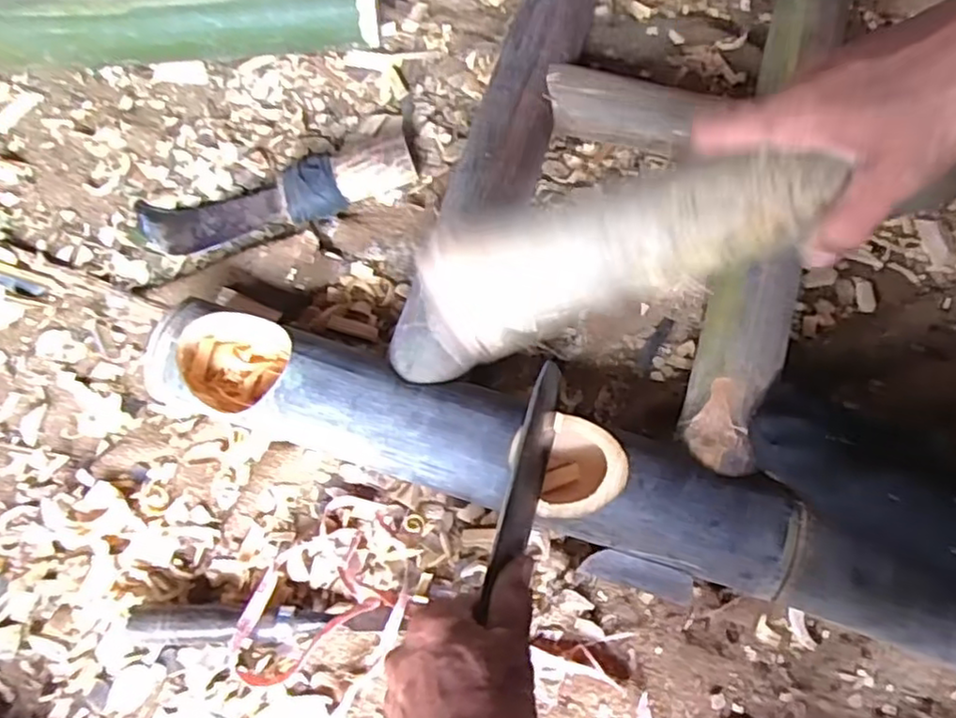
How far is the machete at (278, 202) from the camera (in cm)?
56.0
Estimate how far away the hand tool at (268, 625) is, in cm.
46.2
